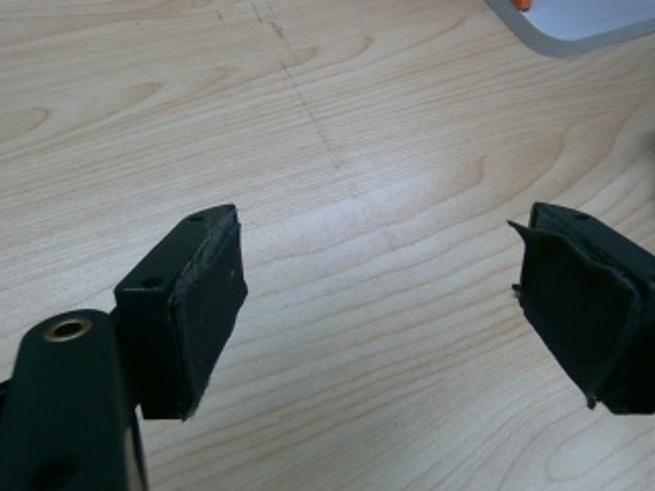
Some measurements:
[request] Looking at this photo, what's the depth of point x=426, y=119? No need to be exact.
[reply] Estimated at 23 centimeters.
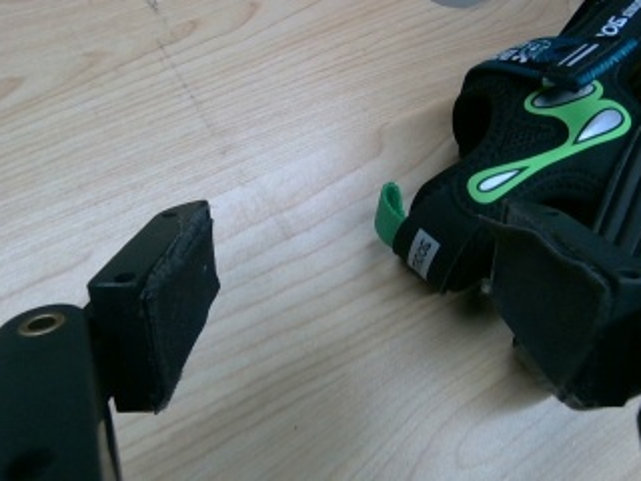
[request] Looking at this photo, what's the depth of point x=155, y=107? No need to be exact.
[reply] Estimated at 19 centimeters.
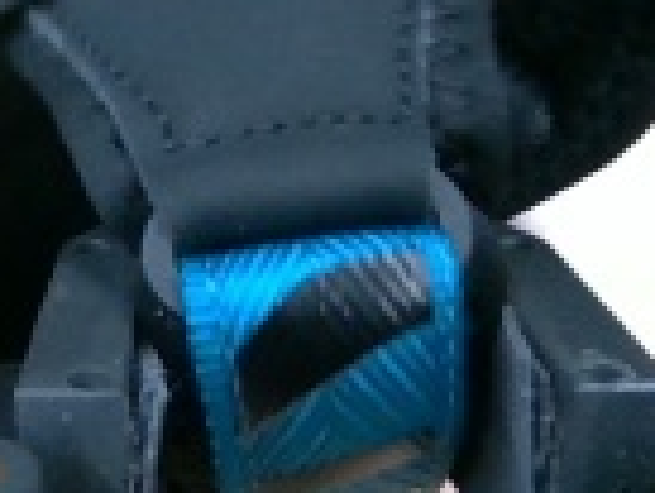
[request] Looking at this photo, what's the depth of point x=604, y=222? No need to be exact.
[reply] Estimated at 15 centimeters.
